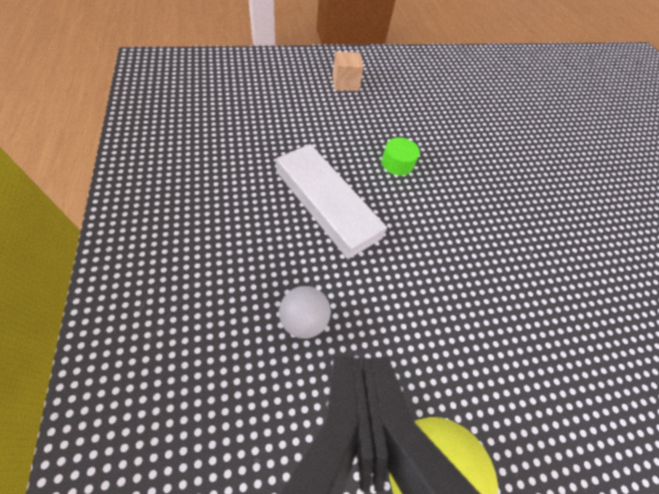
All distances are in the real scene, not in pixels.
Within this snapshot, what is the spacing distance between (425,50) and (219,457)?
626 mm

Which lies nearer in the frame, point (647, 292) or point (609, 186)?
point (647, 292)

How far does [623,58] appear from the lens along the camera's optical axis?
61.3cm

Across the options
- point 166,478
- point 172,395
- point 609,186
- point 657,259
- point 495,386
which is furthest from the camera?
point 609,186

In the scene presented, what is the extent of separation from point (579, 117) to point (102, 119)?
1.67 m

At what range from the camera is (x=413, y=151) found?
0.39 m

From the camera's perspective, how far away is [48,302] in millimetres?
663

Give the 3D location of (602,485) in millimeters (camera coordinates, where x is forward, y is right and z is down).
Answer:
(256, 207, 181)

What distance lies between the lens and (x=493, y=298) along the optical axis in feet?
1.08

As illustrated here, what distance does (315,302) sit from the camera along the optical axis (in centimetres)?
26.3

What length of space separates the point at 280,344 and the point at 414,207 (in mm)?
211

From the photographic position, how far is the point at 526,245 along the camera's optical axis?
1.202ft

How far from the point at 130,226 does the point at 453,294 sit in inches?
12.82

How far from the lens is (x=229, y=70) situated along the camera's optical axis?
0.47 metres

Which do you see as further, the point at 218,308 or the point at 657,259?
the point at 657,259

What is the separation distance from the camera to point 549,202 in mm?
404

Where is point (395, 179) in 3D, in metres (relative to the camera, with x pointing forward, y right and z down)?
(0.397, 0.080, -0.080)
